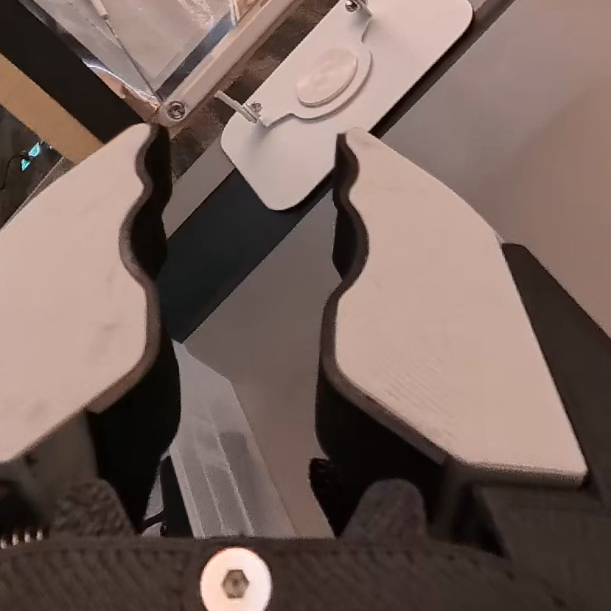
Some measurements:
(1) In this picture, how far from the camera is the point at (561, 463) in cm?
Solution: 7.1 cm
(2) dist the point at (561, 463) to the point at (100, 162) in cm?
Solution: 8.6 cm
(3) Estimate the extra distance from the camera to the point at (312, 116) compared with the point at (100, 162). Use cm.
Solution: 37.7 cm
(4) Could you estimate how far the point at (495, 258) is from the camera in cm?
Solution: 9.3 cm
